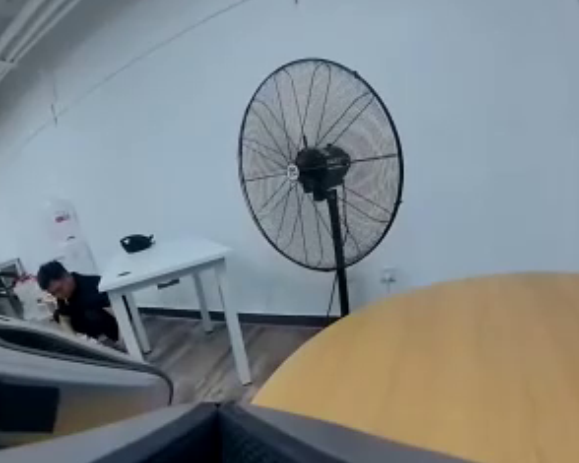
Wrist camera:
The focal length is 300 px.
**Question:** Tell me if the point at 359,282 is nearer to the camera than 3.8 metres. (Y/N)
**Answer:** Y

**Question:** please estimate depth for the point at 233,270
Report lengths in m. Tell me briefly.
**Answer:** 2.09 metres or so.

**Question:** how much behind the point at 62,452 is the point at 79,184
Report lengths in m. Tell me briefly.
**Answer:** Close to 2.36 metres.

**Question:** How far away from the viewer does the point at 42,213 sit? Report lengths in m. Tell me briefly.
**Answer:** 2.37 metres or so.

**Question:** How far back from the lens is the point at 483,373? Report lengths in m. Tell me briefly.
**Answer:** Looks like 0.39 metres.

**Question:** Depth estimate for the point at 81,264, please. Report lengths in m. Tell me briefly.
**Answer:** Estimated at 2.51 metres.

